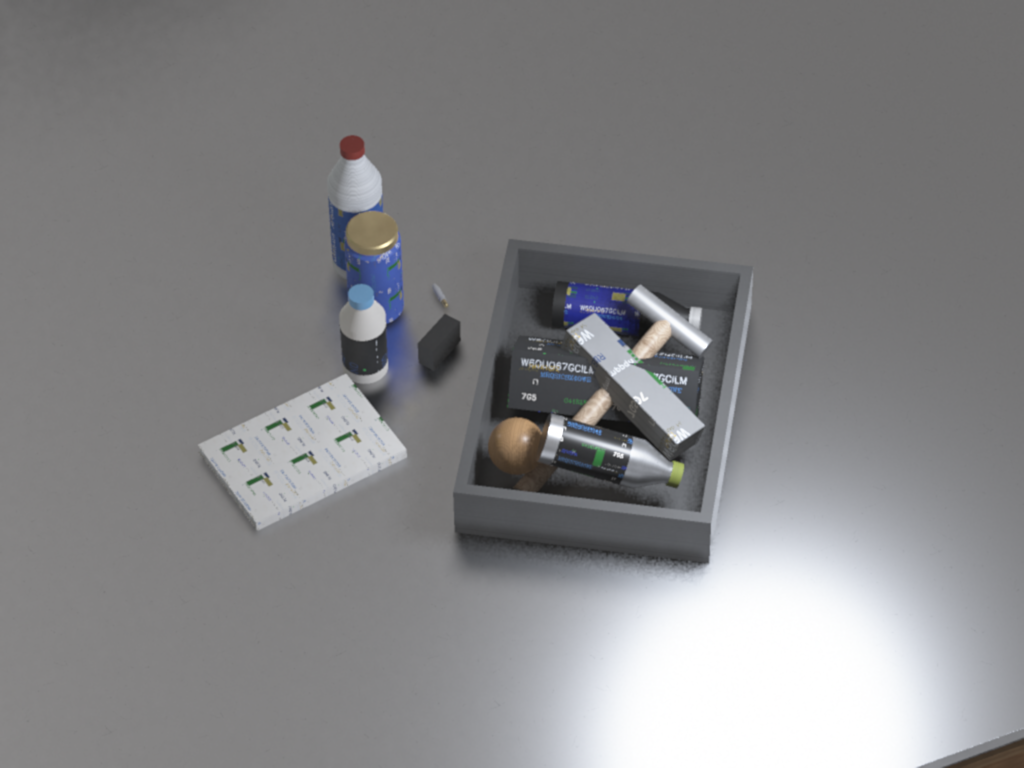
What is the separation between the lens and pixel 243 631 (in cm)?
442.1

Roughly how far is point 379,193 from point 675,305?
1.257 feet

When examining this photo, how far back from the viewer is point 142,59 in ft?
16.469

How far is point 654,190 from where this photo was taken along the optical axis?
15.943 ft

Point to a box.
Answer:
(634, 388)

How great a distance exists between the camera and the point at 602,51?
5020mm

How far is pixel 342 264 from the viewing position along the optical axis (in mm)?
4751

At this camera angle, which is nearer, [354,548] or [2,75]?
[354,548]

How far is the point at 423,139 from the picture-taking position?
4.921 metres

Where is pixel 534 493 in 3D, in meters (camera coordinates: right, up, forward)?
(0.026, -0.126, 4.451)

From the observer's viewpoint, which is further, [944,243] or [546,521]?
[944,243]

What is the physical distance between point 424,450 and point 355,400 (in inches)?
4.22

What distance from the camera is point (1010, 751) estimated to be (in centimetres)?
392.1

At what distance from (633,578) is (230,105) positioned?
918 millimetres

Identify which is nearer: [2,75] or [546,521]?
[546,521]

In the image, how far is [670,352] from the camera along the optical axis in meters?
4.682

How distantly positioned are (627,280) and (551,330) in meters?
0.111

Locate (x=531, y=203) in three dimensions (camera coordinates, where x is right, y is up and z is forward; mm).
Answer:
(24, 227, 4847)
